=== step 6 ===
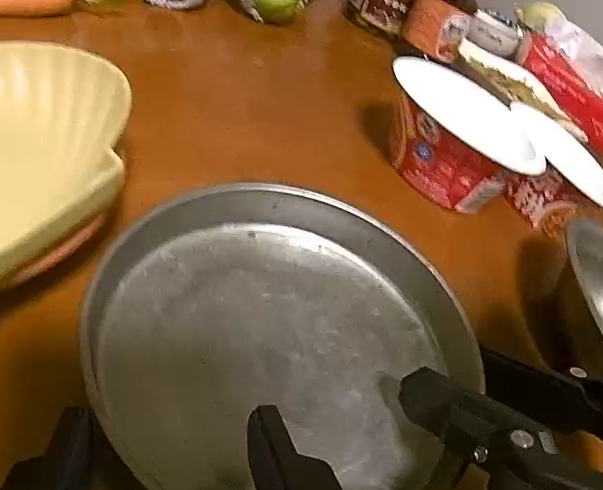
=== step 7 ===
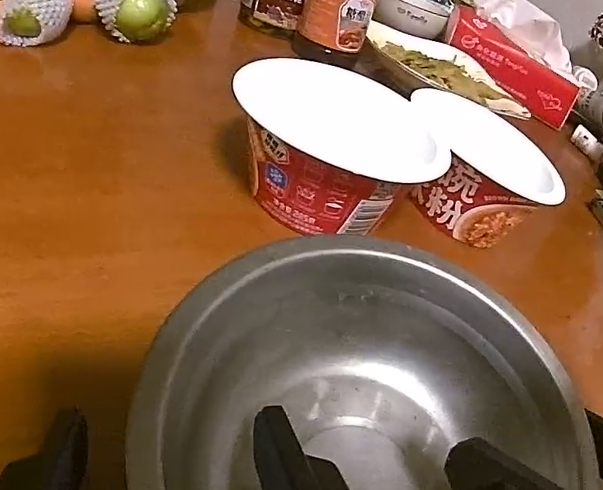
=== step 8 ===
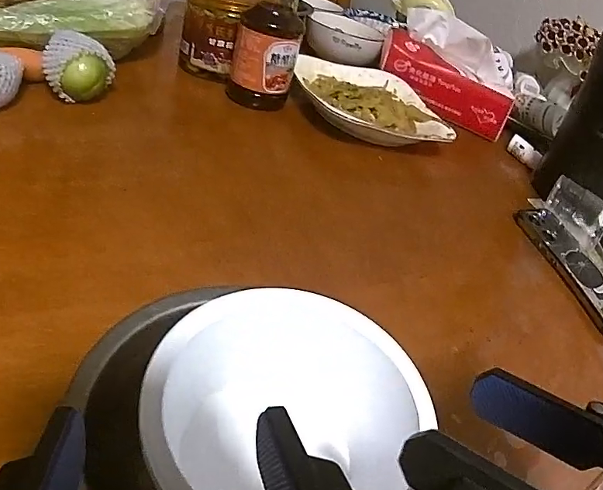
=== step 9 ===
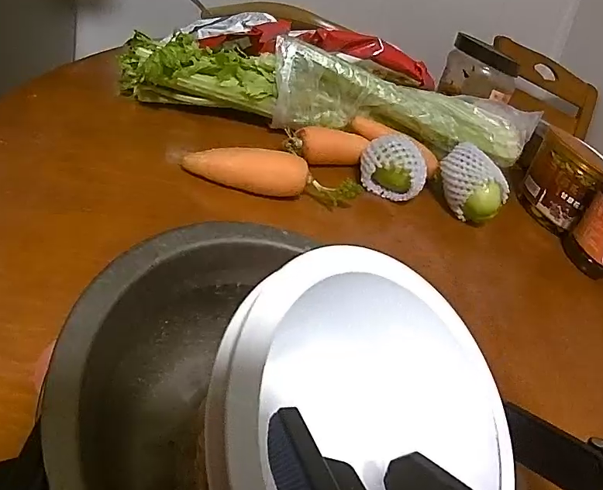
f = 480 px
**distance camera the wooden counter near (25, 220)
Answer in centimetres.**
24.9

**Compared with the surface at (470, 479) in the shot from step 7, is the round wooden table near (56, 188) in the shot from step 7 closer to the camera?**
No

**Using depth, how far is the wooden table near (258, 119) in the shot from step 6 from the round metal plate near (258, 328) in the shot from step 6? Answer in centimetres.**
15.1

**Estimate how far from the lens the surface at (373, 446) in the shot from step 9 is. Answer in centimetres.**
13.9

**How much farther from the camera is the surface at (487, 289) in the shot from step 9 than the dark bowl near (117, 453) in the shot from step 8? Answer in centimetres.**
21.0

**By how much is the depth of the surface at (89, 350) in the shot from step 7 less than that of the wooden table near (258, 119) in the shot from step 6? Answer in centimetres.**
12.4

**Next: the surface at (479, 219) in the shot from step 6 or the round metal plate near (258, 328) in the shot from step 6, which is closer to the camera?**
round metal plate near (258, 328) in the shot from step 6

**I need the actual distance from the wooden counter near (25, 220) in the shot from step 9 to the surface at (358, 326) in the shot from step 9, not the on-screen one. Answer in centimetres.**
21.5

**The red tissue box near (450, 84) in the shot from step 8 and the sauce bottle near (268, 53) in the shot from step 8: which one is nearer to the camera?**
sauce bottle

